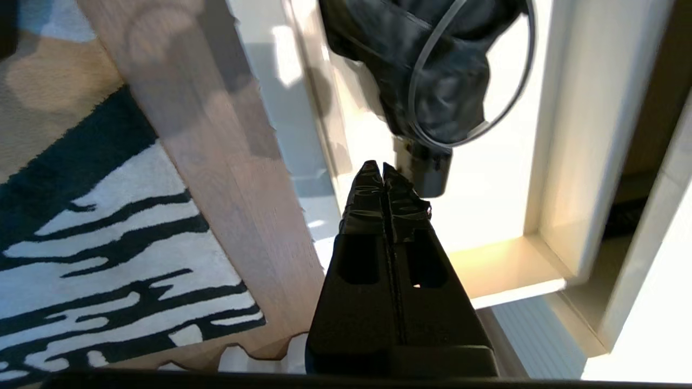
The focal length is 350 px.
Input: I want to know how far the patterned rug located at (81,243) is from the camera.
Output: It's 63.4 cm away.
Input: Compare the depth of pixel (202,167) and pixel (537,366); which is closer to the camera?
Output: Pixel (537,366), I think.
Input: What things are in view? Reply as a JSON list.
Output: ["black gripper", "patterned rug", "wooden floor", "open white drawer", "black bundled item", "grey cable or loop"]
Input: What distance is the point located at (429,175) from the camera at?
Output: I'd say 26.4 cm.
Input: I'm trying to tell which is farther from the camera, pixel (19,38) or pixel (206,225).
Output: That would be pixel (206,225).
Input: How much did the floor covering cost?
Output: The photo can't show what it cost.
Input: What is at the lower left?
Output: a black and white patterned rug
